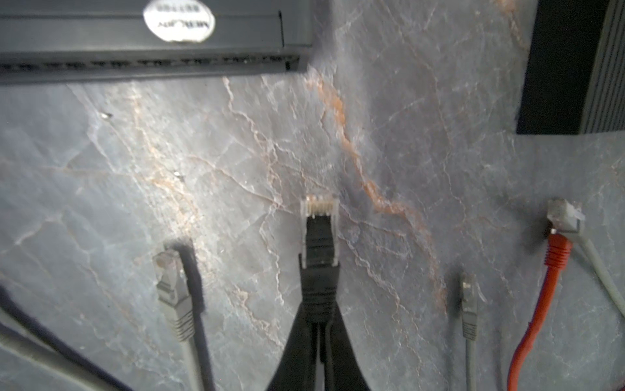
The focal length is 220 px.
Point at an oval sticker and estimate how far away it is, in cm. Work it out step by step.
Location: (181, 21)
Edge pixels: (145, 21), (215, 21)
Size in the image = 215 - 145 = 70 px
True size ≈ 2.0 cm
Distance from the camera = focal length * true size / size in the image = 220 * 2.0 / 70 = 6.3 cm
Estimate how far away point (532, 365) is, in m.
0.193
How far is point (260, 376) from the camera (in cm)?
14.0
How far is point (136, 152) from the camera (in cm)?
9.6
